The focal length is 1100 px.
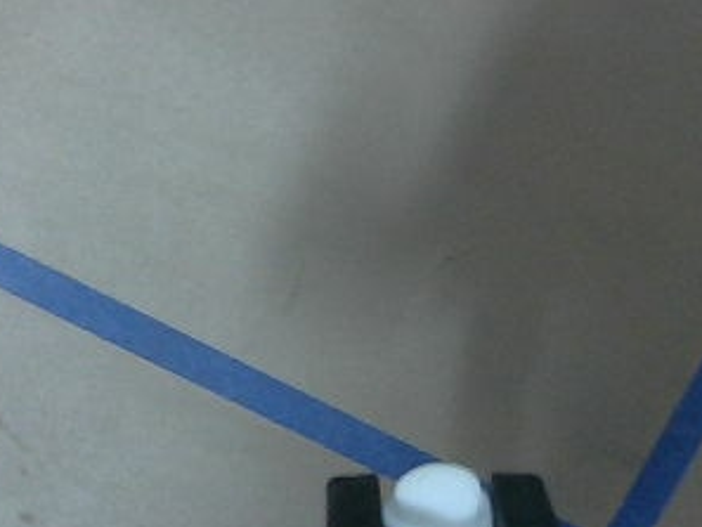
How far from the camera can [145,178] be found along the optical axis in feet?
0.839

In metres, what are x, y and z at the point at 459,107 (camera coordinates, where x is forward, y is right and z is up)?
(0.251, 0.025, 0.036)

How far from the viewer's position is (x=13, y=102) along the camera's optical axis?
0.251 meters

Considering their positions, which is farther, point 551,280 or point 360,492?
point 551,280

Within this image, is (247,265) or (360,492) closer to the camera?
(360,492)

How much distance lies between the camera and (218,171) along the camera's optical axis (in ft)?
0.838

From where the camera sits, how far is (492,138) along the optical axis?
25.3 centimetres

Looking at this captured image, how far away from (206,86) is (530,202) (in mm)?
80

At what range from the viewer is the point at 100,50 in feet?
0.815

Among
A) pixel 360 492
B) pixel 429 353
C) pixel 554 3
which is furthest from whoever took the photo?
pixel 429 353

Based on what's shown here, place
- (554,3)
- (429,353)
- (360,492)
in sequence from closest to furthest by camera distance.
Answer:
(360,492)
(554,3)
(429,353)

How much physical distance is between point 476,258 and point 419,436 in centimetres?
4.6

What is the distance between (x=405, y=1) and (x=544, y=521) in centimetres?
13.8

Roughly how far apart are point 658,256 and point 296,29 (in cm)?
10.0

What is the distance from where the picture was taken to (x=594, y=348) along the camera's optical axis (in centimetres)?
26.6

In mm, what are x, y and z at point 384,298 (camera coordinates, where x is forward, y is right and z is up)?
(263, 8, -8)

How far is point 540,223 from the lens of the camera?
258mm

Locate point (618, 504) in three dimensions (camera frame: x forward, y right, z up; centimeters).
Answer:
(27.5, 6.5, -5.8)

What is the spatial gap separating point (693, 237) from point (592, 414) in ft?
0.161

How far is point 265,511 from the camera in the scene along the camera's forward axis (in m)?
0.276

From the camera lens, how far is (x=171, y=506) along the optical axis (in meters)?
0.276

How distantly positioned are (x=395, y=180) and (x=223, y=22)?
0.054 meters
